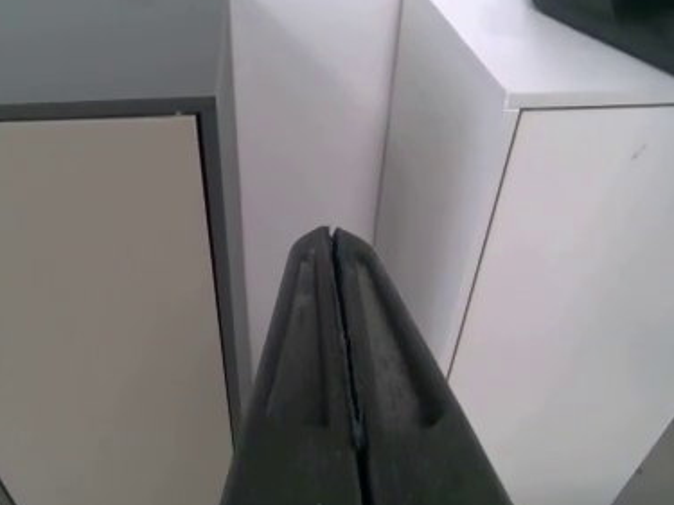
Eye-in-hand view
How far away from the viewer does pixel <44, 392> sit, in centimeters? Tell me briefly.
The distance from the camera to pixel <44, 392> is 43 centimeters.
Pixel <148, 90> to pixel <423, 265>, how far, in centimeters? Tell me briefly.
The segment joining pixel <148, 90> and pixel <423, 265> has a length of 28 centimeters.
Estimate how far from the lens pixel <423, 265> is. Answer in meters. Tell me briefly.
Along the camera's viewing axis, pixel <423, 265> is 0.51 meters out.
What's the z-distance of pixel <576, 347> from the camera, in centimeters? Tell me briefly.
Pixel <576, 347> appears at a camera distance of 47 centimeters.
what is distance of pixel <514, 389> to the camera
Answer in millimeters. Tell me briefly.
Pixel <514, 389> is at a depth of 500 millimeters.
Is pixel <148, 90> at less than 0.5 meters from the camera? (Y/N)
Y.
